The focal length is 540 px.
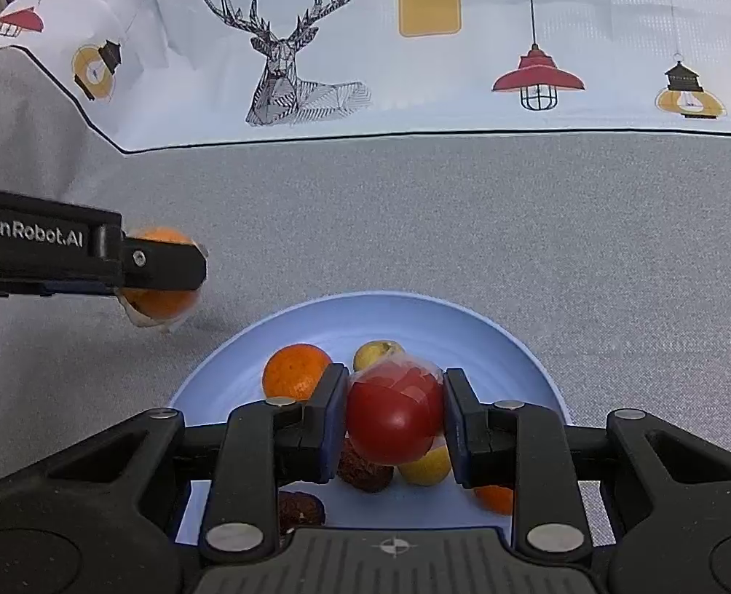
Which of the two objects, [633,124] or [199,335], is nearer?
[199,335]

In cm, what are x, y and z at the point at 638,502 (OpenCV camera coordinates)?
(3.8, 3.0, 6.7)

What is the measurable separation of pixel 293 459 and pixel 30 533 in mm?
50

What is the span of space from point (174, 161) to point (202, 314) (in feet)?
0.685

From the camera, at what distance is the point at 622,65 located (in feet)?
1.355

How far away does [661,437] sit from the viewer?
80 mm

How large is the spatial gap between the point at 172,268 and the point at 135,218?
27.2 cm

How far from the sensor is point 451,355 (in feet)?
0.906

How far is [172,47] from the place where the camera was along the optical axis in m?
0.559

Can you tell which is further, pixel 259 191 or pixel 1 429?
pixel 259 191

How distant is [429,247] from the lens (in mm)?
343

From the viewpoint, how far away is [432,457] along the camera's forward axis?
0.732 ft

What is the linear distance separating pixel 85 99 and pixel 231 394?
37.2cm

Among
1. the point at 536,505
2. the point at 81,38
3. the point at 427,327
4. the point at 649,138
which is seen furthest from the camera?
the point at 81,38

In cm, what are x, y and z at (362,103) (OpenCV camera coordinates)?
(-0.4, -17.6, 47.2)

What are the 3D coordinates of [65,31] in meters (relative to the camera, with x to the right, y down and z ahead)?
(-0.314, -0.262, 0.446)

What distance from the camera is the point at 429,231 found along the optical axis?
0.353 meters

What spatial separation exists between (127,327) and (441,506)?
239 mm

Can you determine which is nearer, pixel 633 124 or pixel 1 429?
pixel 1 429

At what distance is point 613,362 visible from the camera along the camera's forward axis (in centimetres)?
25.9

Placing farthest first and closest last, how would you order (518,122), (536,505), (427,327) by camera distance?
(518,122)
(427,327)
(536,505)

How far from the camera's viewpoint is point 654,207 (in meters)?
0.323

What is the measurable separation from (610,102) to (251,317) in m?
0.336
